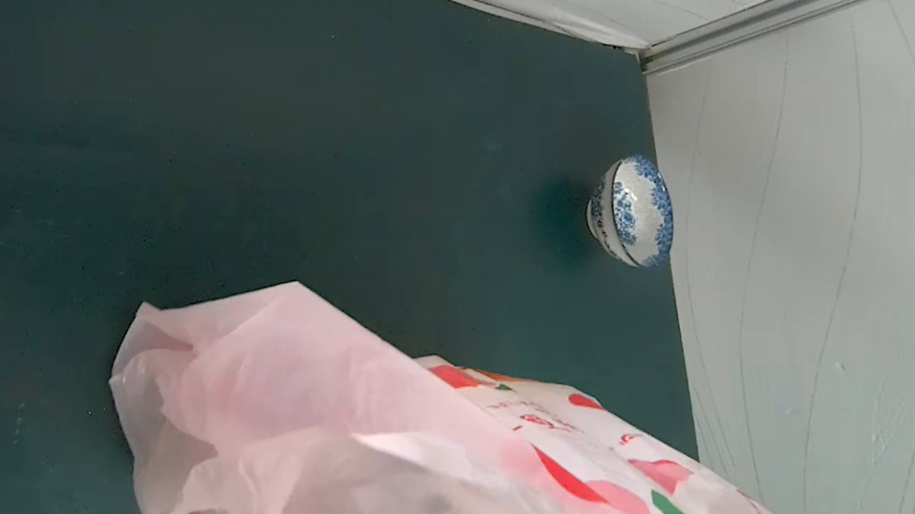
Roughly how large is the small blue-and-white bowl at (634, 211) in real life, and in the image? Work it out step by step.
True span ≈ 11.1 cm
Edge pixels: (629, 156), (629, 265)
Span in the image = 265 − 156 = 109 px
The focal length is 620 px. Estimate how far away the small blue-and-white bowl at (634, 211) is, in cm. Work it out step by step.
Distance from the camera = focal length × true span / span in the image = 620 × 11.1 / 109 = 63.1 cm
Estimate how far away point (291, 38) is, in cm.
49.3
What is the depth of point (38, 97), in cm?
37.5
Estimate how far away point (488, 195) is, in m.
0.599
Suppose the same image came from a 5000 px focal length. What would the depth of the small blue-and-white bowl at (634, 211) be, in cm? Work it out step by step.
Distance from the camera = focal length × true span / span in the image = 5000 × 11.1 / 109 = 509.2 cm
